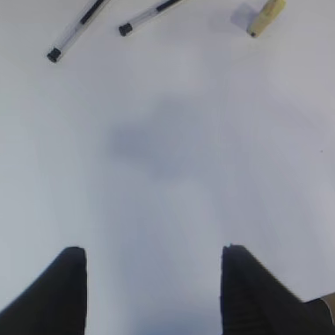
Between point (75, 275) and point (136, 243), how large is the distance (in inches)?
9.16

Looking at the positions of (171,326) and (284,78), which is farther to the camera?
(284,78)

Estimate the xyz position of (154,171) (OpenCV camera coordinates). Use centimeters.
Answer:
(-1.1, 0.3, 34.3)

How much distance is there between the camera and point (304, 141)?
1.232ft

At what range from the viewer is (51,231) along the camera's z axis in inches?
12.56

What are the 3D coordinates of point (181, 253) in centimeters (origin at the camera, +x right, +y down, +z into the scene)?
(1.1, 6.7, 33.8)

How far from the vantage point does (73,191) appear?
32.7 cm

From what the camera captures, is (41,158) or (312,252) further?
(312,252)

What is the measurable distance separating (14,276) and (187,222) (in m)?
0.134

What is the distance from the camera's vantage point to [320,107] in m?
0.384

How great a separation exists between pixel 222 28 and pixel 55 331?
33.5 cm

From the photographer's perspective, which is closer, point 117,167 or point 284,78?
point 117,167

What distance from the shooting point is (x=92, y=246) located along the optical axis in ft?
1.062

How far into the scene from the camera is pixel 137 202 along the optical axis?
13.24 inches

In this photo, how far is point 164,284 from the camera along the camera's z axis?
1.087 ft

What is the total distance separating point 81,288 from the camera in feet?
0.355
